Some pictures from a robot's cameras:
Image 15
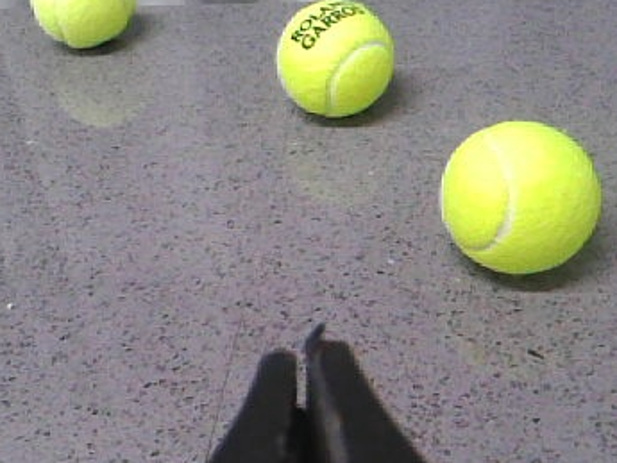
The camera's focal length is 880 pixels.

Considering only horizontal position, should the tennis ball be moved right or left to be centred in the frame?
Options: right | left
left
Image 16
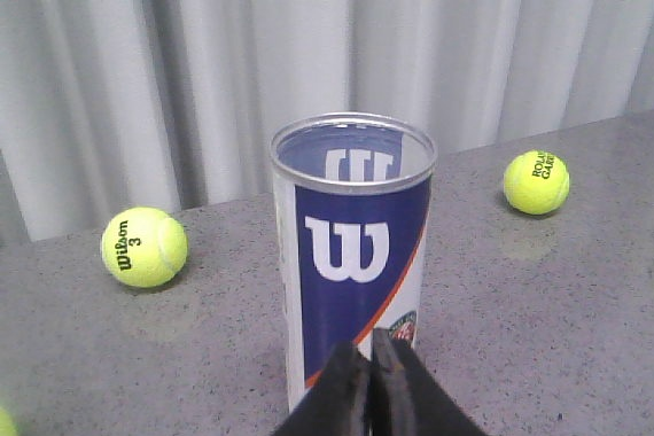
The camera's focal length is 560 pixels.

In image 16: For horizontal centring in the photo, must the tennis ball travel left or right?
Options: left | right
right
